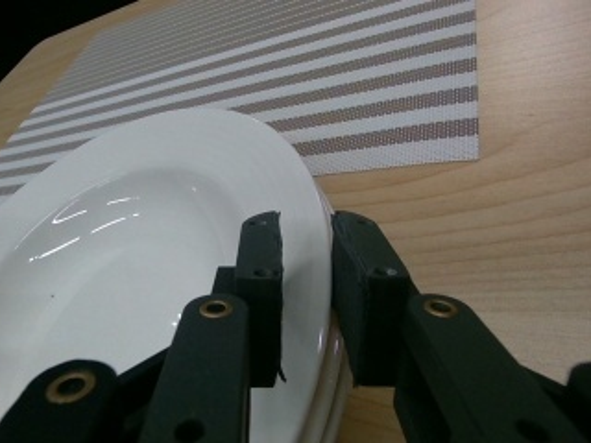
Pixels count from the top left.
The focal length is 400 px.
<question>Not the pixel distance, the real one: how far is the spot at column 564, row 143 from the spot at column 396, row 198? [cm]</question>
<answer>6.8 cm</answer>
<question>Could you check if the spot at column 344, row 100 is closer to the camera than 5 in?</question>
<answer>no</answer>
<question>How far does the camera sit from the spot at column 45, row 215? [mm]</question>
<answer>195 mm</answer>
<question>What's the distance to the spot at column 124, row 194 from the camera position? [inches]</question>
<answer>7.4 in</answer>
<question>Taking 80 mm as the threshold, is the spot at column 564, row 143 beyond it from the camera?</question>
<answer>yes</answer>
